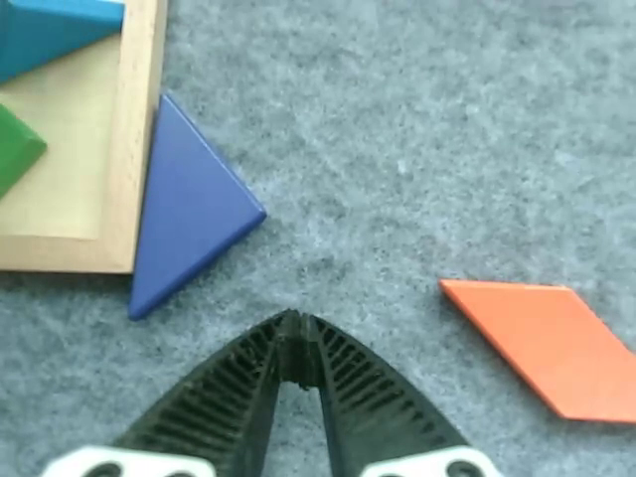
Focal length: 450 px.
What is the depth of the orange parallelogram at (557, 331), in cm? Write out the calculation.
True size: about 2.7 cm
Opposite edges: (517, 371), (586, 304)
Apparent size = sqrt((586 - 517)^2 + (371 - 304)^2) = 96 px
Distance from the camera = focal length * true size / apparent size = 450 * 2.7 / 96 = 12.7 cm
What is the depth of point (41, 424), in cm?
12.6
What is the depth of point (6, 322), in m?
0.130
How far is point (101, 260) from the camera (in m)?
0.124
